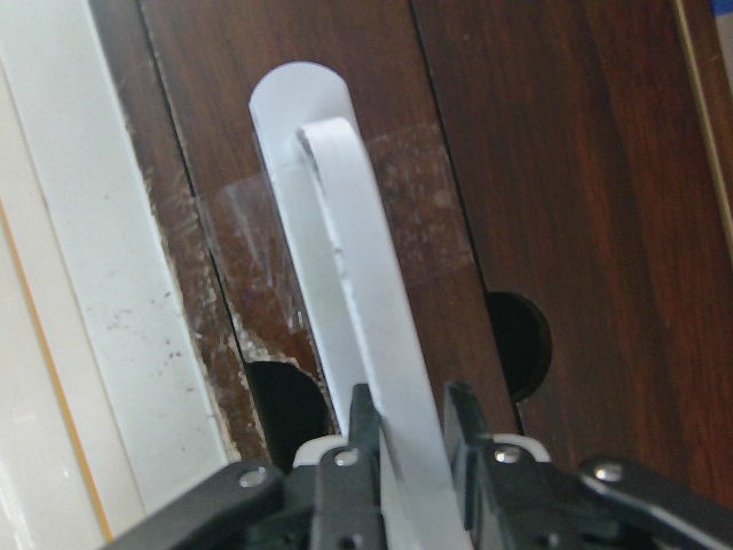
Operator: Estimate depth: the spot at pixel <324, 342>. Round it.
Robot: about 0.16 m
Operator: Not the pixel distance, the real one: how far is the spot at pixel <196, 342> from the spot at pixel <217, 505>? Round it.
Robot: about 0.07 m
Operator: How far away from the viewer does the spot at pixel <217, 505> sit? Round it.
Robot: about 0.09 m
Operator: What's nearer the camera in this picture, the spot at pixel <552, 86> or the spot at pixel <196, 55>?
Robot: the spot at pixel <196, 55>
